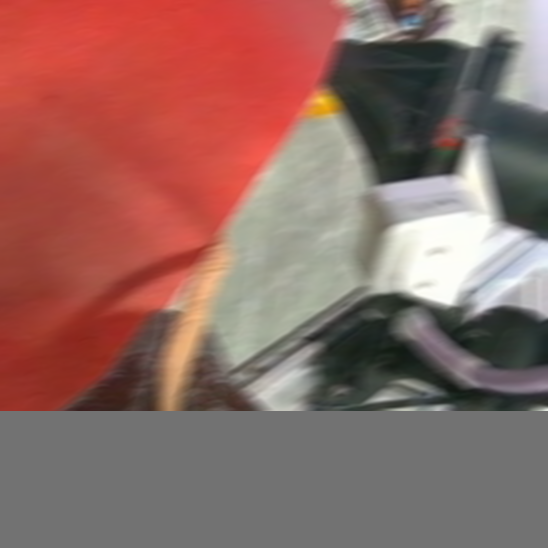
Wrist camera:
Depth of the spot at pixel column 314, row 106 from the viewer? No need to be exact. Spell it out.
five hundred thirty-six millimetres
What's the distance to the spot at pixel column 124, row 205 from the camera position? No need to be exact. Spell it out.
one hundred fifty-four millimetres
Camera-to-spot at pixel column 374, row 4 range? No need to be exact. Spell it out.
five hundred ten millimetres
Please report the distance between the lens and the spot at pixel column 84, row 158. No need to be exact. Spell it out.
one hundred fifty millimetres
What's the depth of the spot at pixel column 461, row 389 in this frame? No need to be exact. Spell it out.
five hundred ninety-eight millimetres
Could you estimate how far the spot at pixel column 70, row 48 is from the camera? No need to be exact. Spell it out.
one hundred fifty-three millimetres
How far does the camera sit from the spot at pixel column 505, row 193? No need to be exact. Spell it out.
three hundred sixty-one millimetres
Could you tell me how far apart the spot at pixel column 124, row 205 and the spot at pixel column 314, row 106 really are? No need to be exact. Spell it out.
three hundred ninety-two millimetres
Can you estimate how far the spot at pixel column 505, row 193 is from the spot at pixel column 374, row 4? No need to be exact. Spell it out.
one hundred ninety-eight millimetres
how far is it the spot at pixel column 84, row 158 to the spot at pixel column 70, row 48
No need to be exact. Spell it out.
twenty-two millimetres
